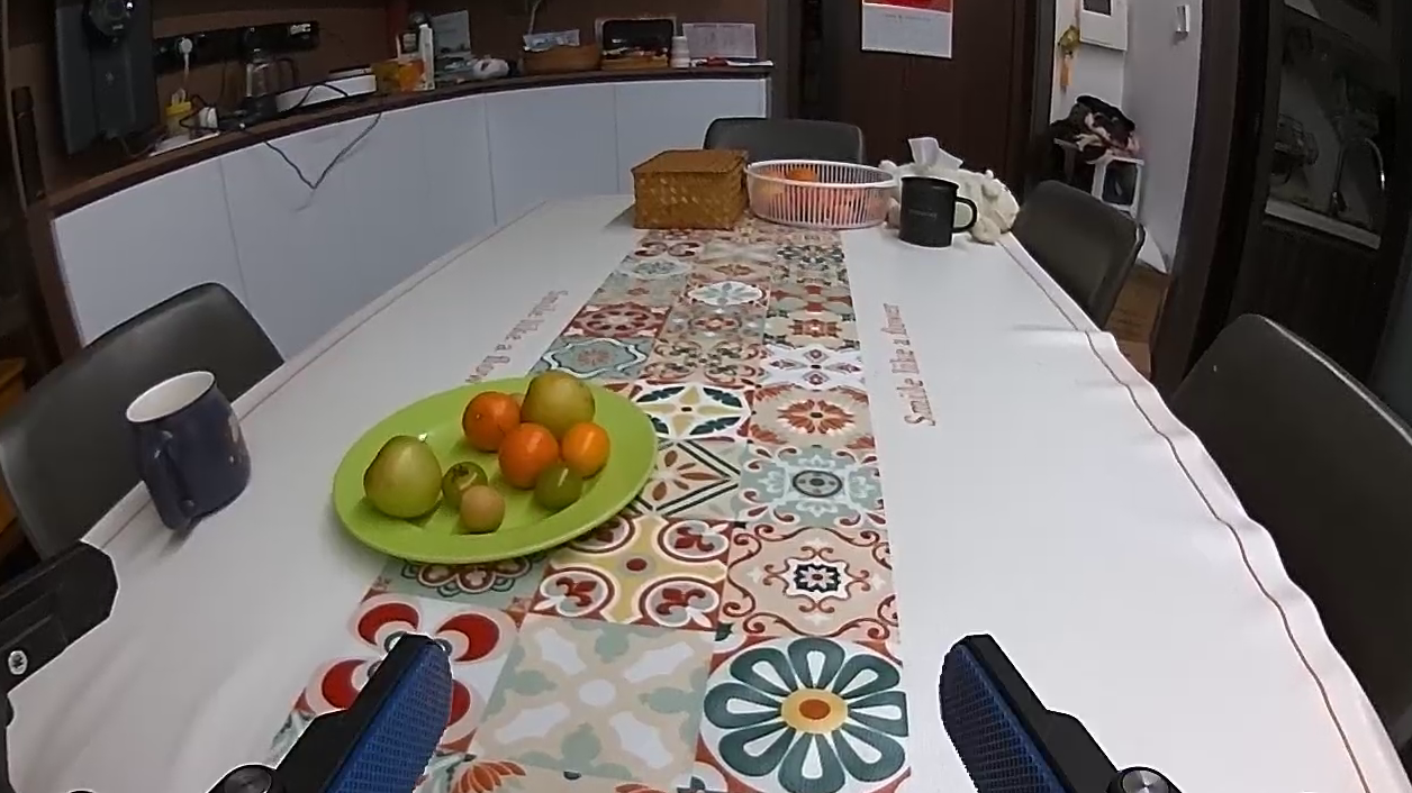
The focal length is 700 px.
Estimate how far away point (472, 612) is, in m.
0.345
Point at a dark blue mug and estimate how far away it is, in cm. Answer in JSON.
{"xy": [189, 435], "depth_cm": 38.4}
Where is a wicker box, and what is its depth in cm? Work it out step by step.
Location: (682, 187)
Endpoints: (634, 189), (743, 189)
Span in pixels = 743 - 634 = 109 px
Physical span: about 16.5 cm
Depth = focal length * physical span / span in pixels = 700 * 16.5 / 109 = 106.0 cm
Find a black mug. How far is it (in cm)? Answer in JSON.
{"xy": [925, 201], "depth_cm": 92.7}
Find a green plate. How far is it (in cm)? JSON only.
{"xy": [426, 541], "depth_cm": 37.0}
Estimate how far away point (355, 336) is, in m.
0.693
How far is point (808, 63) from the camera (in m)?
2.170
